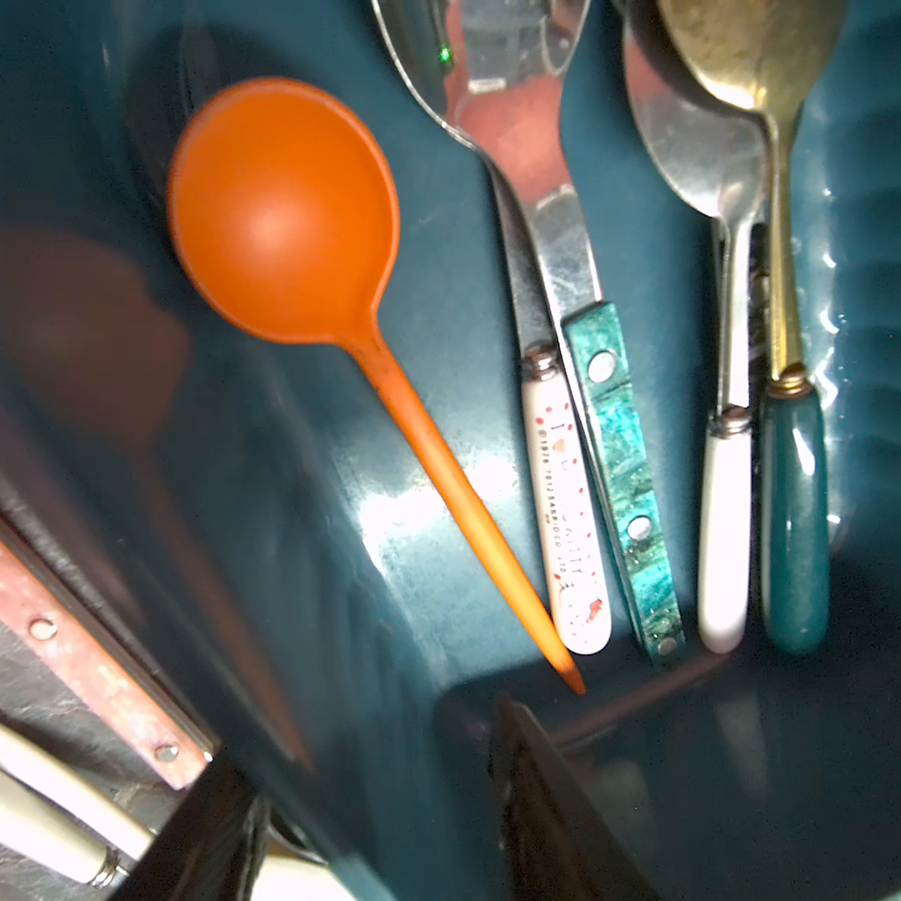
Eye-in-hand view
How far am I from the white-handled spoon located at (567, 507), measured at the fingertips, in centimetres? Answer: My estimate: 6.7cm.
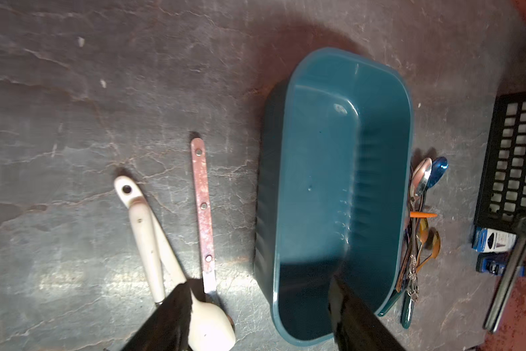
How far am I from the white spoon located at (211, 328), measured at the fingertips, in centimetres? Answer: My estimate: 14.0cm.
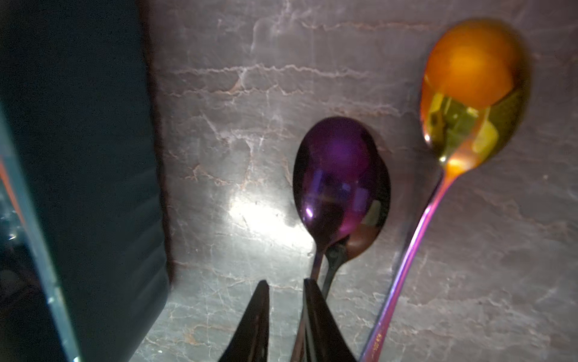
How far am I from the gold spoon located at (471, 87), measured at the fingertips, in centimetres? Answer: My estimate: 11.0cm.
